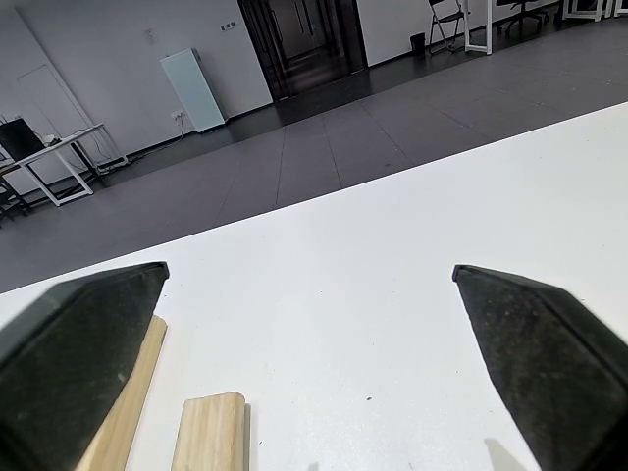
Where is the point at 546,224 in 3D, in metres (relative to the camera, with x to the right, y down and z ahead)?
(0.182, -0.022, 0.232)

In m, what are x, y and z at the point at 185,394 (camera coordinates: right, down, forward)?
(-0.092, 0.104, 0.219)

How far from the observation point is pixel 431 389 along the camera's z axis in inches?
6.64

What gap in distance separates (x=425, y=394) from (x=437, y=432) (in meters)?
0.019

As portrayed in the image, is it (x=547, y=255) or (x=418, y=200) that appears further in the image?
(x=418, y=200)

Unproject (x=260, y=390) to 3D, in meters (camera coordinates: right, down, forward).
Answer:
(-0.035, 0.093, 0.202)

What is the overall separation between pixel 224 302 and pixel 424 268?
183 mm

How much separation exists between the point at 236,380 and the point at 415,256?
6.71 inches

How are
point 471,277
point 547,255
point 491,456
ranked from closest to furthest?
point 471,277 < point 491,456 < point 547,255

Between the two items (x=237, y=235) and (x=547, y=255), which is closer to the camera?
(x=547, y=255)

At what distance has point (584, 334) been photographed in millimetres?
53

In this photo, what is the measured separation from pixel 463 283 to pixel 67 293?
10.1cm

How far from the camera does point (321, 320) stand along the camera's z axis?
0.759 ft

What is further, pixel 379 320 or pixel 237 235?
pixel 237 235

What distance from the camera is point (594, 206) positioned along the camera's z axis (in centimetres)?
22.9

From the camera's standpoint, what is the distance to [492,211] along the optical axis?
262 mm

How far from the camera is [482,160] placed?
1.075 feet

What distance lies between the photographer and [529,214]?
24.6cm

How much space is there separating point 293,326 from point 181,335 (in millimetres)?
110

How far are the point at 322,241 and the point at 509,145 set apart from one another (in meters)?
0.238

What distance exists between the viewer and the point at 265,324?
247 mm

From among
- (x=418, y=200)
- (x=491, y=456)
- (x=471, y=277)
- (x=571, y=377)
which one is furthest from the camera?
(x=418, y=200)

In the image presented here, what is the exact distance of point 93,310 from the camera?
2.56 inches
